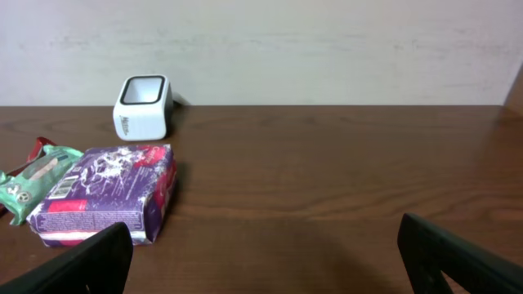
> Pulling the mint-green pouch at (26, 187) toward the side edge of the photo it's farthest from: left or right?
right
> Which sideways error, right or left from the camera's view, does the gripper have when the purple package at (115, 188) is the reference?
right
